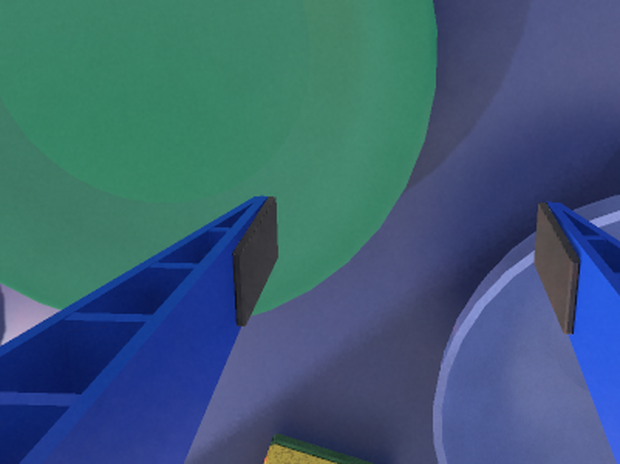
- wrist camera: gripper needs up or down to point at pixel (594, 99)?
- Up.
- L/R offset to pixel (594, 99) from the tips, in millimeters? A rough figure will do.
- 70 mm to the right.
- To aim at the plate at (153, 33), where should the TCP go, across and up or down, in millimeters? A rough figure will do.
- 94 mm to the left, 35 mm up.
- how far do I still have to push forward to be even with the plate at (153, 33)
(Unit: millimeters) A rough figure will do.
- 109 mm.
